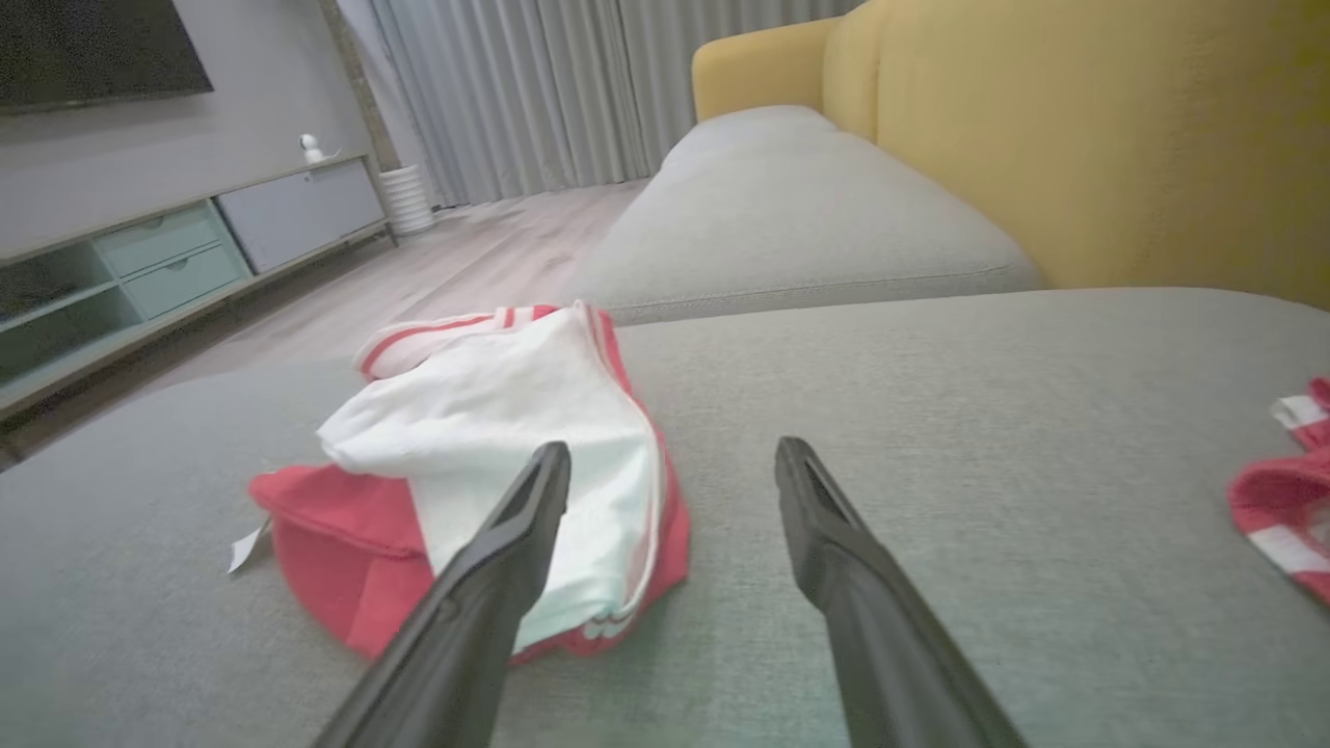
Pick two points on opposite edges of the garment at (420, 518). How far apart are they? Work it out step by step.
True size ≈ 14.9 cm
Edges: (285, 573), (652, 426)
Size in the image = √((652 − 285)² + (573 − 426)²) = 395 px
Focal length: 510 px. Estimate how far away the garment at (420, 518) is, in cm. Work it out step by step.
Depth = focal length × true size / size in the image = 510 × 14.9 / 395 = 19.2 cm
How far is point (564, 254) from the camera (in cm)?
212.5
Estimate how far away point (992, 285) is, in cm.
51.3
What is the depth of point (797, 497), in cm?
8.9
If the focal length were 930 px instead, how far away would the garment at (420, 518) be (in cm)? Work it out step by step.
Depth = focal length × true size / size in the image = 930 × 14.9 / 395 = 35.1 cm
